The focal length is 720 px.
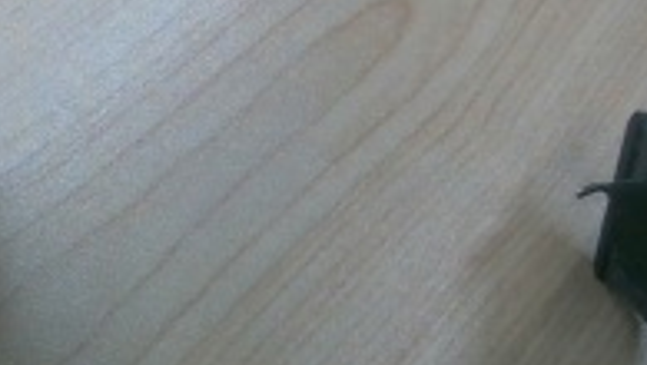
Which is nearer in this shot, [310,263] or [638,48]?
[310,263]

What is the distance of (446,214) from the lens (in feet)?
0.343

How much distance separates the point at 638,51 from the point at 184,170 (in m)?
0.073

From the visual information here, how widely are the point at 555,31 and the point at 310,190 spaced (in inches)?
1.89

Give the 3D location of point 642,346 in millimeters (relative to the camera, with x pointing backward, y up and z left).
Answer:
(-102, -21, -41)

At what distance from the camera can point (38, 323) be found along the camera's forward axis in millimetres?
90

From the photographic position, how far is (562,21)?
0.391ft

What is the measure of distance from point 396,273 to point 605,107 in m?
0.042

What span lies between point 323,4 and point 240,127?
0.025 meters

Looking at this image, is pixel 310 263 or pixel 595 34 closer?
pixel 310 263

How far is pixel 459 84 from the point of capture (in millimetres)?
112

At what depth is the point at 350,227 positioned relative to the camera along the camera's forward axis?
0.333 ft

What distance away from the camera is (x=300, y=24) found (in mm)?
112

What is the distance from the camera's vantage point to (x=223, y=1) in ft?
0.368

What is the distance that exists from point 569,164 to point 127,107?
0.064 metres

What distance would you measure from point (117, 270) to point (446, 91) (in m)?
0.055

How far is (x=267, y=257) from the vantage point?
98 millimetres

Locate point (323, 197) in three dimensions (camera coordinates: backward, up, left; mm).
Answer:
(-103, -2, 0)

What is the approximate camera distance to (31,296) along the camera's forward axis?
9.1 centimetres

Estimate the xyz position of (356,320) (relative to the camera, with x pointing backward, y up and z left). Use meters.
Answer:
(-0.097, -0.018, -0.004)
